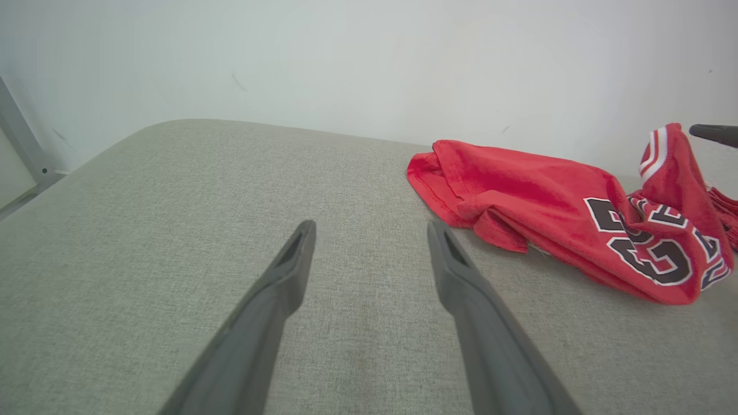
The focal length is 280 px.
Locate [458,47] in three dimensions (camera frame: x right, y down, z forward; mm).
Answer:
(167, -277, 513)

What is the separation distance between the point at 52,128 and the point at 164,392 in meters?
0.799

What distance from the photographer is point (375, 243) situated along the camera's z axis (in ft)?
0.788

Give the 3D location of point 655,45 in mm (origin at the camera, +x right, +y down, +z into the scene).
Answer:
(549, -292, 501)

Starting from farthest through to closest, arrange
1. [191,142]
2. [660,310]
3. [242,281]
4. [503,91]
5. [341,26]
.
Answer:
[503,91]
[341,26]
[191,142]
[660,310]
[242,281]

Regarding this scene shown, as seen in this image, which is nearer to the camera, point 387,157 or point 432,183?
point 432,183

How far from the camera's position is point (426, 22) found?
49.1cm

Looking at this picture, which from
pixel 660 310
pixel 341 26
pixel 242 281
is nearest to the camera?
pixel 242 281

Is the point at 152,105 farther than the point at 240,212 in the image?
Yes

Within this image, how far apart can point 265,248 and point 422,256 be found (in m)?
0.128

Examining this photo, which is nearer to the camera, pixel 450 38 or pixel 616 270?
pixel 616 270

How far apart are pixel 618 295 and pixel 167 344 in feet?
1.118

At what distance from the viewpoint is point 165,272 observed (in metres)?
0.199

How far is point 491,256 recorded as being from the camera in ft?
0.804

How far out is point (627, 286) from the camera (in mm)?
217

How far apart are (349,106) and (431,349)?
1.613 ft

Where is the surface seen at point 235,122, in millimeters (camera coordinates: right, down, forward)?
(-207, -120, 442)

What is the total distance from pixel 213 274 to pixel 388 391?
14.2cm

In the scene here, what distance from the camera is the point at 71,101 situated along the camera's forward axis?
568mm

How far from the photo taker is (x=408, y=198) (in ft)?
0.973

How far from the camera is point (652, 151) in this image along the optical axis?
10.31 inches

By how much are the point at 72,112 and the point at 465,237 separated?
32.67 inches

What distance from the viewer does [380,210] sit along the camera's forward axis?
275 millimetres
